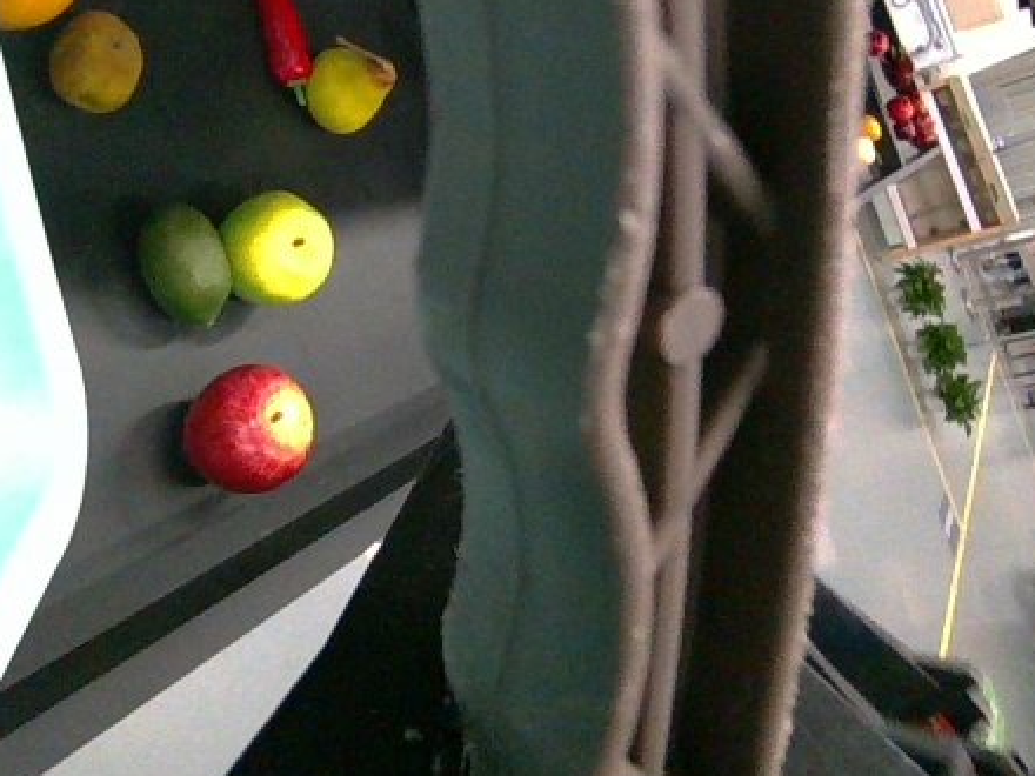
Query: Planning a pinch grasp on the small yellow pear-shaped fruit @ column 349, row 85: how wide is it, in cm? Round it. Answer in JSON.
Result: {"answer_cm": 6}
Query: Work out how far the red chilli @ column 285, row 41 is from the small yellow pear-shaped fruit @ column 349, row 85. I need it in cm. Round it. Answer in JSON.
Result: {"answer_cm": 6}
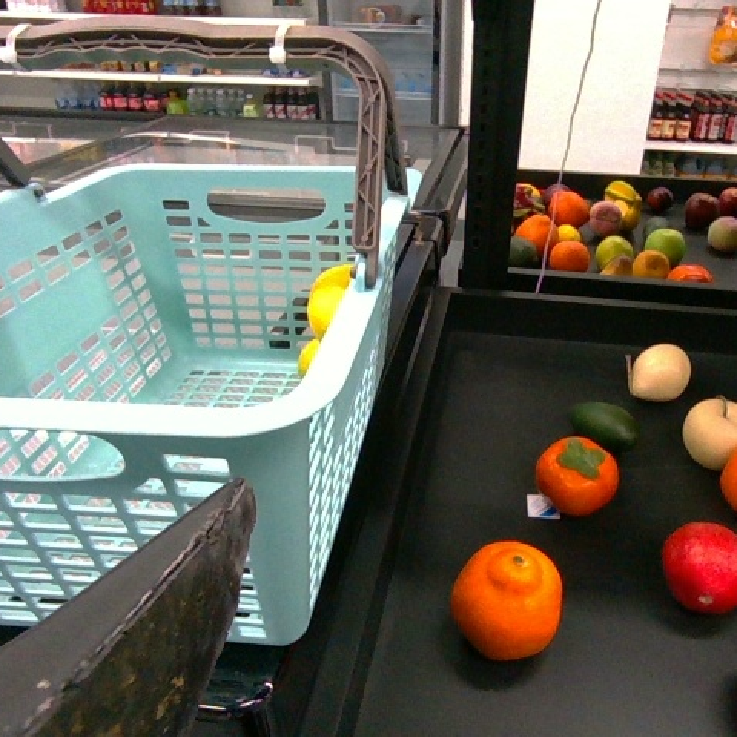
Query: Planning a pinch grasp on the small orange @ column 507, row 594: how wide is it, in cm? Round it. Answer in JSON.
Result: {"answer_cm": 9}
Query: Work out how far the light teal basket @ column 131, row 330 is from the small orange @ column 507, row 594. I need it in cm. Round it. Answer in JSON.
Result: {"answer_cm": 38}
